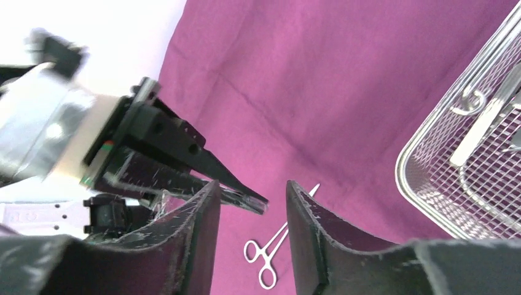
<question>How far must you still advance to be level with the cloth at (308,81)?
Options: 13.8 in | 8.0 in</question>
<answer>8.0 in</answer>
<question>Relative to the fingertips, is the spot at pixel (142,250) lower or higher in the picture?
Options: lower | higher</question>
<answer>lower</answer>
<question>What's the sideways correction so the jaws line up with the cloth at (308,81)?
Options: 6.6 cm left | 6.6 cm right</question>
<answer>6.6 cm right</answer>
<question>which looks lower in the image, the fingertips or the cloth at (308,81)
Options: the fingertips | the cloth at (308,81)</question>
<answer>the fingertips</answer>
